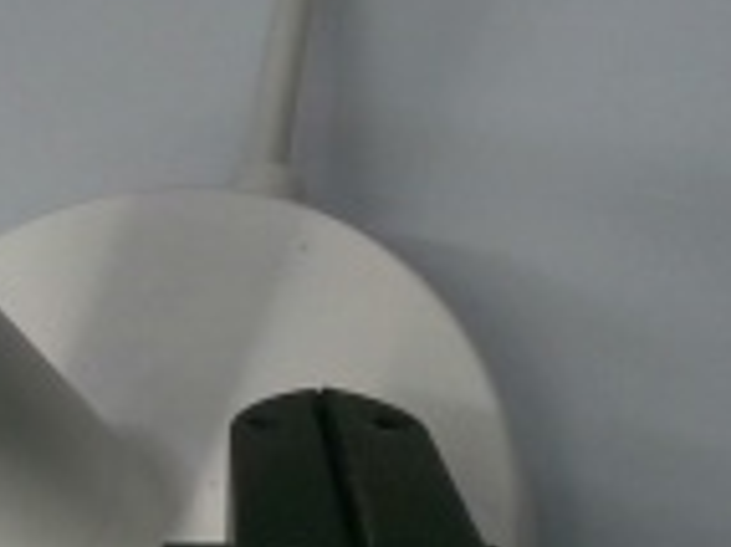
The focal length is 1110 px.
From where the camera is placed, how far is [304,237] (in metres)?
0.144

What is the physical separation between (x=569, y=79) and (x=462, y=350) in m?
0.066

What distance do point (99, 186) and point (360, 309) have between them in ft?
0.242

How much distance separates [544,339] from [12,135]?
106mm

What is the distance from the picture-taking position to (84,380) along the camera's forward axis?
5.36 inches

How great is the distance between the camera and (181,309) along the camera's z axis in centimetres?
14.0

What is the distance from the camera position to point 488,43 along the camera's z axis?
0.189 meters

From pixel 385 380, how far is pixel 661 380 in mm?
43

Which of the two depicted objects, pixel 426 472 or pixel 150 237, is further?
pixel 150 237

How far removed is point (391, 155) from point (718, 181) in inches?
1.88

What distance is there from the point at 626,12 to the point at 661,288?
49 mm

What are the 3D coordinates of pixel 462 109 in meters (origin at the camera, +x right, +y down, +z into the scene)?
(0.014, -0.025, 0.183)

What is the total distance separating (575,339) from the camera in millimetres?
159

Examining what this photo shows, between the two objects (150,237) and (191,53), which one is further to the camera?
(191,53)

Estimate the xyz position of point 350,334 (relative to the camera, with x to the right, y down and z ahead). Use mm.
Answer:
(-2, 8, 135)

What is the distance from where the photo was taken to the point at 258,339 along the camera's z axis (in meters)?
0.136

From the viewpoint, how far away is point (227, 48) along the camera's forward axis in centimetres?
20.1

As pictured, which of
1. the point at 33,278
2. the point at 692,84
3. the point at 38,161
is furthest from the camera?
the point at 38,161

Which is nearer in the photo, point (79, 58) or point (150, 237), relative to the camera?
point (150, 237)

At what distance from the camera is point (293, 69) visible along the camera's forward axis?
189mm

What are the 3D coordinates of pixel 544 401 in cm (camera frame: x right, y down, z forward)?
(2.4, 1.8, 15.5)

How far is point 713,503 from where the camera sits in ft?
0.470

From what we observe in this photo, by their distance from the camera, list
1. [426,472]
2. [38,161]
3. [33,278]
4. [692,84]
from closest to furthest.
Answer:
[426,472] → [33,278] → [692,84] → [38,161]
